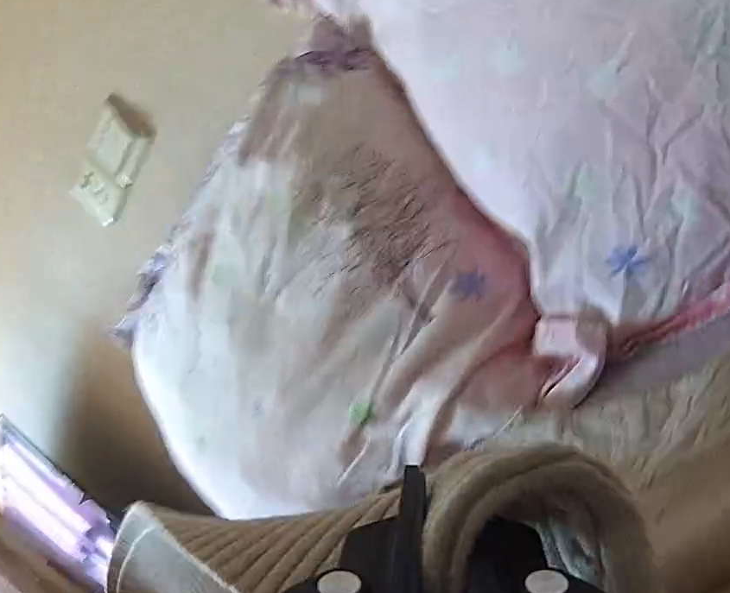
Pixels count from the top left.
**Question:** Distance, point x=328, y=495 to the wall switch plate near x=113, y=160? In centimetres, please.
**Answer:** 48.6 cm

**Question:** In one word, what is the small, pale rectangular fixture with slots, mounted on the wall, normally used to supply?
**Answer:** Electricity

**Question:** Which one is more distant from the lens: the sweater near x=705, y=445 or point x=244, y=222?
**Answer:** Point x=244, y=222

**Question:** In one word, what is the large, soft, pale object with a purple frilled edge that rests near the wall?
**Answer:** Pillow

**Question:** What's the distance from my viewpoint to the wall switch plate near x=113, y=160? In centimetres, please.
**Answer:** 61.6 cm

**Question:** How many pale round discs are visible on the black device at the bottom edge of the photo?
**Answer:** Two discs

